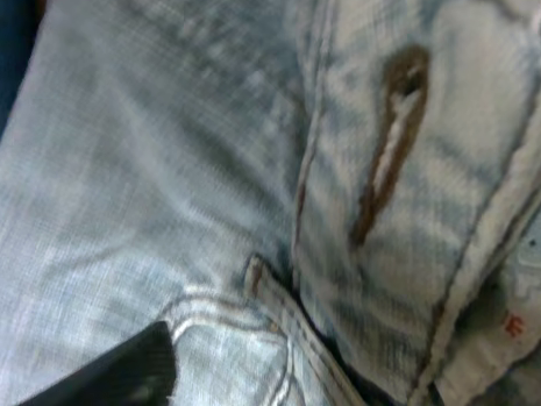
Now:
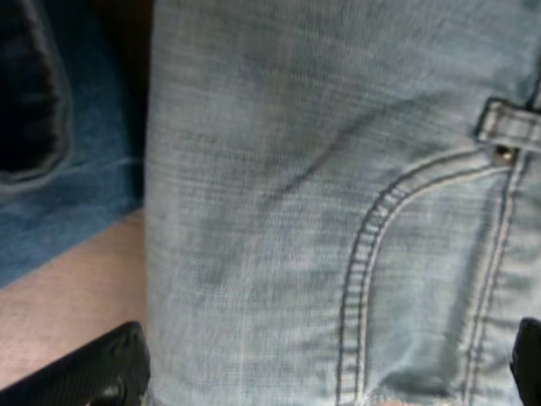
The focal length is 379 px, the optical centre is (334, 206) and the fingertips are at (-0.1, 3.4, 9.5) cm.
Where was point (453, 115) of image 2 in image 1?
[220, 255]
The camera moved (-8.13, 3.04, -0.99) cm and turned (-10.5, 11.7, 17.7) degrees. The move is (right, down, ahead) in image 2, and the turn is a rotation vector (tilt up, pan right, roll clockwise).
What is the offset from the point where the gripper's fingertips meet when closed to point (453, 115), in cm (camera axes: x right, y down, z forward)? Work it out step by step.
Match in image 1: (220, 255)
Lens distortion: small
Without the rotation = (220, 255) rotated by (10.5, -11.7, -17.7) degrees = (144, 234)
Parallax in x = 144 - 453 = -309 px
Pixels from centre = 144 - 334 = -190 px
Depth = (focal length × move right - pixels from centre × move ahead) / parallax = (379 × (-8.13) - (-190) × (-0.99)) / (-309) = (-3081.27 - 188.1) / (-309) = -3269.37 / (-309) = 10.6 cm
Right of the camera = (x - centre x) × depth / focal length = (453 - 334) × 10.6 / 379 = 3.3 cm
Down from the camera = (y - centre y) × depth / focal length = (115 - 206) × 10.6 / 379 = -2.5 cm
From the fingertips = (right, down, depth) - fingertips = (3.3, -2.5, 10.6) - (-0.1, 3.4, 9.5) = (3.4, -5.9, 1.1) cm
Would closing now pinch that exact spot? no
